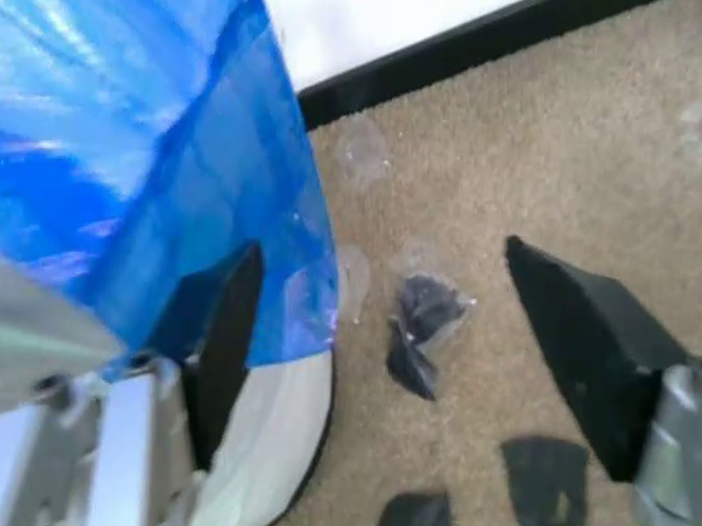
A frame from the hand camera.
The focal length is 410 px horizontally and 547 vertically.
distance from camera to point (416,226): 48 centimeters
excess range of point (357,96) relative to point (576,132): 11 centimeters
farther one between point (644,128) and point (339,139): point (339,139)
